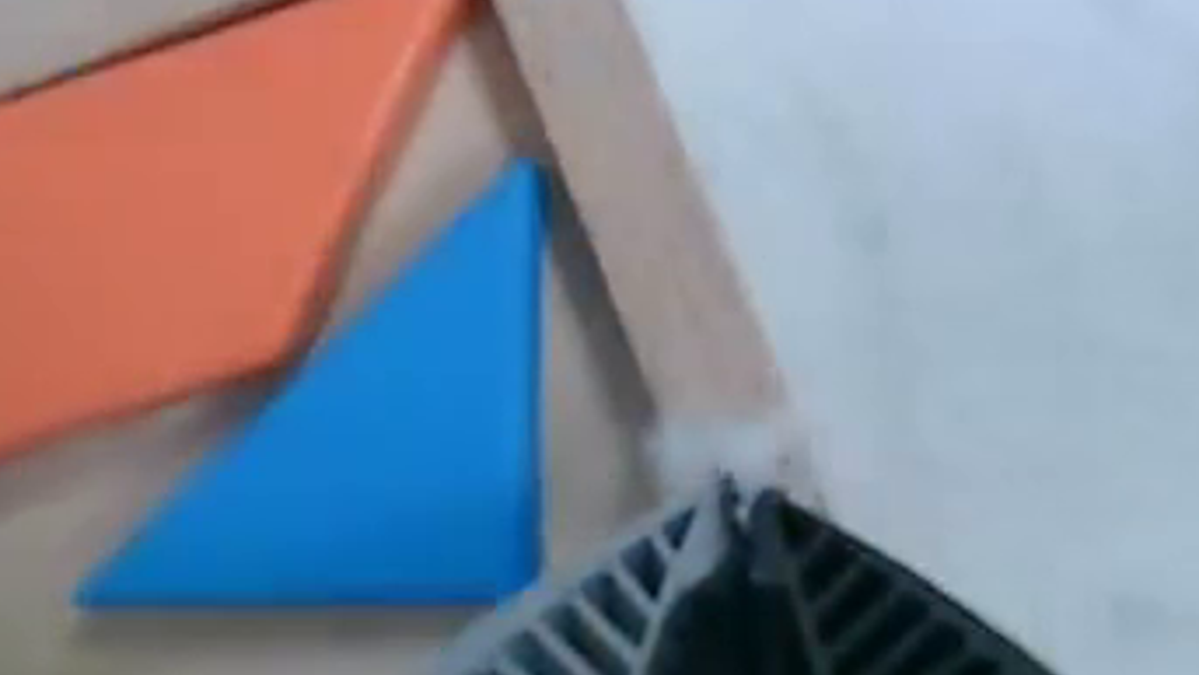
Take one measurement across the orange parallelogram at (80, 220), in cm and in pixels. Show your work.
True size ≈ 3.0 cm
Edges: (35, 90), (145, 408)
Apparent size = √((145 - 35)² + (408 - 90)²) = 336 px
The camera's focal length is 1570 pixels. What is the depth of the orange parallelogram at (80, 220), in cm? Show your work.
Depth = focal length × true size / apparent size = 1570 × 3.0 / 336 = 14.0 cm
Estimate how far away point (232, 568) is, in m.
0.143
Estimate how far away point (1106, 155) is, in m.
0.149
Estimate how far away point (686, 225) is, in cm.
14.6
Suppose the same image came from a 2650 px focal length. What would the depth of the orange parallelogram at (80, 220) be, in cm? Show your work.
Depth = focal length × true size / apparent size = 2650 × 3.0 / 336 = 23.7 cm
